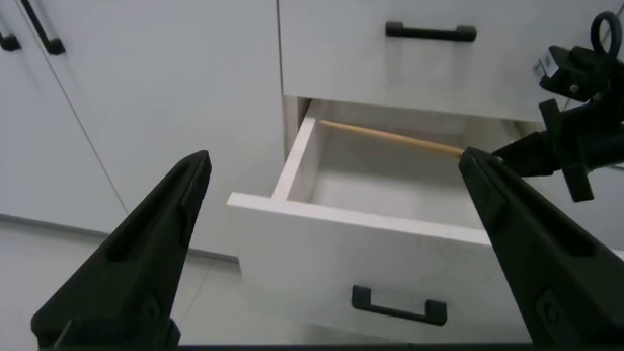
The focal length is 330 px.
Please report the distance between the lens and the point at (433, 64). I need it in mm.
422 mm

Please report the distance between the lens and the point at (94, 104). I need it in mm.
566 mm

Please report the distance between the lens and the point at (283, 112). I need it in mm.
504 mm

Please report the distance between the lens and the point at (447, 9). I need it in mm.
382 mm

